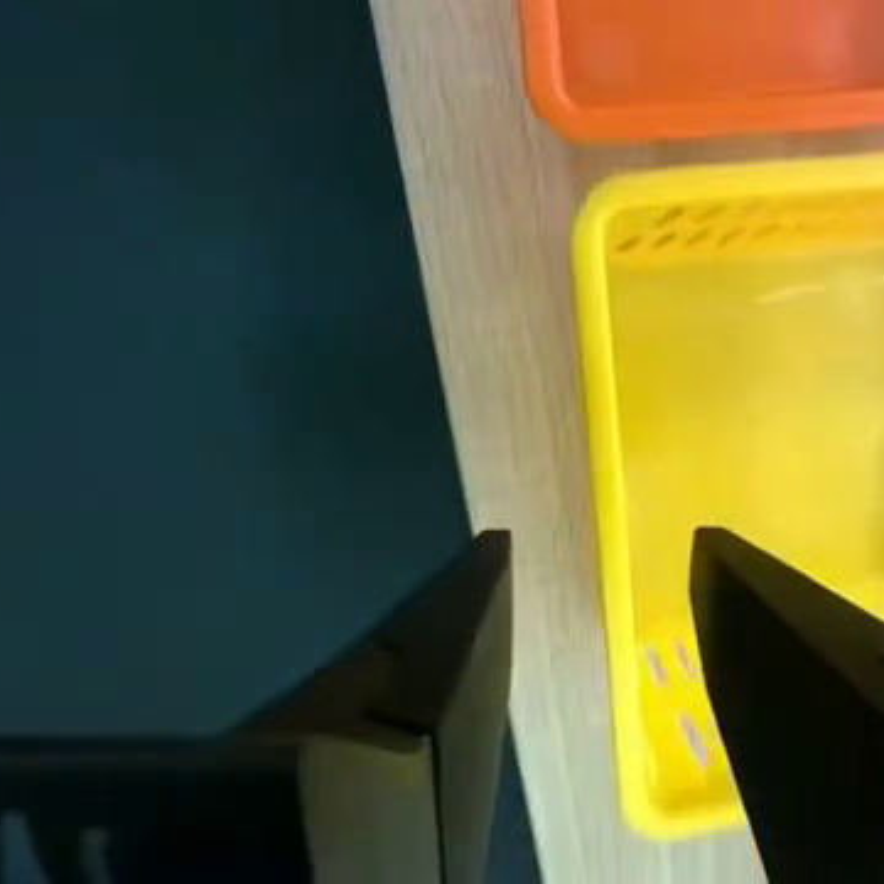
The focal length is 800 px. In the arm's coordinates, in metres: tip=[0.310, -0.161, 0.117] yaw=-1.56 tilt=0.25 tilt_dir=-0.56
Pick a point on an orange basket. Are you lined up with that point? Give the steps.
Orange basket: at (651, 69)
Going straight down, the gripper lands at: (545, 467)
Offset right in the picture: about 0.025 m
Offset up in the picture: about 0.093 m
Picture right, in the arm's axes = (cos(yaw), sin(yaw)) = (cos(-1.56), sin(-1.56)) = (0.011, -1.000)
Picture up, in the arm's axes = (-sin(yaw), cos(yaw)) = (1.000, 0.011)
Move = offset right * picture right + offset up * picture up = 0.025 * (0.011, -1.000) + 0.093 * (1.000, 0.011) = (0.093, -0.024) m
New position = tip + move = (0.310, -0.161) + (0.093, -0.024) = (0.403, -0.185) m
Distance to move = sqrt(0.093^2 + (-0.024)^2) = 0.096 m
Lined up (within 0.02 m)? 0.096 >= 0.02, so no
